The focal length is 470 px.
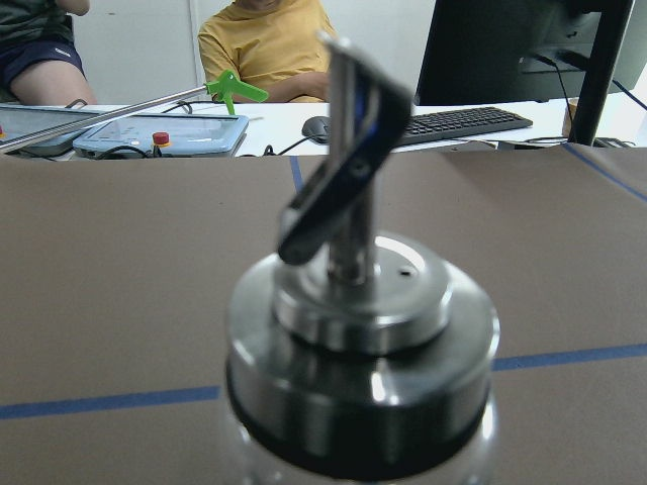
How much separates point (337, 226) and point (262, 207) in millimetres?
335

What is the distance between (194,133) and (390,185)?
1.739ft

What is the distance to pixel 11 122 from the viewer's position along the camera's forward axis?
0.960m

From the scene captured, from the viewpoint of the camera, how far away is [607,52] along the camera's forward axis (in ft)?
2.331

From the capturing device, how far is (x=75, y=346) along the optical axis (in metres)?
0.307

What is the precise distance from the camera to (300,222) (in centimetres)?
16.5

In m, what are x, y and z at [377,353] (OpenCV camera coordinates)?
(0.019, 0.040, 0.166)

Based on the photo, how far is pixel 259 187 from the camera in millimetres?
538

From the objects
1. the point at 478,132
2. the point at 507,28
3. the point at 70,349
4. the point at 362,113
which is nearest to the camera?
the point at 362,113

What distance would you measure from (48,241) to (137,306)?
14.2cm

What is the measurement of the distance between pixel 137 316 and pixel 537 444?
268mm

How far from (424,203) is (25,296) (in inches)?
15.03

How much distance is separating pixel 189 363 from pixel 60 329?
0.327ft

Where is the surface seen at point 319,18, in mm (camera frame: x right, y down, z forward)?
(-17, -780, 1638)

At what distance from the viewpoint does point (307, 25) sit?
62.46 inches

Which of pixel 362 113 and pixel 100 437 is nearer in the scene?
pixel 362 113

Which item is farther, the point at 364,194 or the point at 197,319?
the point at 197,319

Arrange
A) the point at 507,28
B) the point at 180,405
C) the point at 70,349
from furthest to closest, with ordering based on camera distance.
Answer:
the point at 507,28 > the point at 70,349 > the point at 180,405

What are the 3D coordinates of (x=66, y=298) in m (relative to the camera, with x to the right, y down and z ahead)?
(-0.194, 0.043, 0.350)

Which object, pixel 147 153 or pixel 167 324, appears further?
pixel 147 153

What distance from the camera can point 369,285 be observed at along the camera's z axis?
177mm

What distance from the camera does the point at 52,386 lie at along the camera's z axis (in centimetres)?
27.7

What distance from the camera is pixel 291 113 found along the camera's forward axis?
1166 millimetres
